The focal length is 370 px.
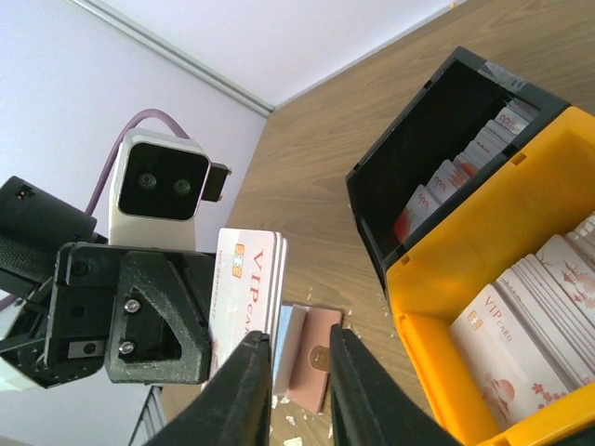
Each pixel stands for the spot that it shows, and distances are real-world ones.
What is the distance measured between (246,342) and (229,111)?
0.893 m

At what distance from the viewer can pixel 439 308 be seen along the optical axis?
10.49 inches

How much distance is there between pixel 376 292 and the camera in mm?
361

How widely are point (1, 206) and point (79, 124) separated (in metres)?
0.627

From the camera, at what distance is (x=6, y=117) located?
688 mm

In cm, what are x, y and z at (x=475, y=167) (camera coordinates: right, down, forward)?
(14.5, -4.7, 29.8)

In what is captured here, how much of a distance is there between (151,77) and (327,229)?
1.978 ft

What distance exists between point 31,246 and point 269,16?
0.535 m

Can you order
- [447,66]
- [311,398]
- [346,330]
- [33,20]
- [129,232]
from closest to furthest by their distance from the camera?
[346,330], [129,232], [447,66], [311,398], [33,20]

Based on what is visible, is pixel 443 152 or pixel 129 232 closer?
pixel 129 232

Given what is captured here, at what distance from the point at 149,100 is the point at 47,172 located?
257 millimetres

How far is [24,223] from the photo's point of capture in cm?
22.5

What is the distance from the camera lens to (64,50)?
73.2 cm

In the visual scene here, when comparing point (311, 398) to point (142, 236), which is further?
point (311, 398)

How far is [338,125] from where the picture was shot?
1.858 ft

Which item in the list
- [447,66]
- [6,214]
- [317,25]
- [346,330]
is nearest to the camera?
[346,330]

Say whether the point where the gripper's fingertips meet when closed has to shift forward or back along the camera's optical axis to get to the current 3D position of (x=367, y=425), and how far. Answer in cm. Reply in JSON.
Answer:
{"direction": "back", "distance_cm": 4.2}

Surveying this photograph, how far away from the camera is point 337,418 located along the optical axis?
0.079 m

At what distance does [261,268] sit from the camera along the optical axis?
0.374 feet

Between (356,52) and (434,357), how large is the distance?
531mm

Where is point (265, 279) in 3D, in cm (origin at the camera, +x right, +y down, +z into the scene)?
(-1.0, 1.7, 11.1)

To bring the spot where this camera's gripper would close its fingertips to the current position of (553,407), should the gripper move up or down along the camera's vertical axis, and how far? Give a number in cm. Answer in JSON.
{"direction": "down", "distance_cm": 4.1}

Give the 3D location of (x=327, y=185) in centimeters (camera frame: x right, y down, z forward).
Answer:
(4.1, -5.6, 52.4)

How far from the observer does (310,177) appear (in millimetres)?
579

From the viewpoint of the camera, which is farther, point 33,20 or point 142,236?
point 33,20

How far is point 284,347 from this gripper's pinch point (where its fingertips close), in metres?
0.344

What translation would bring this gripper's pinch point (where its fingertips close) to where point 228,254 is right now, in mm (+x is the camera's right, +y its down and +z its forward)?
(-27, -22, 40)
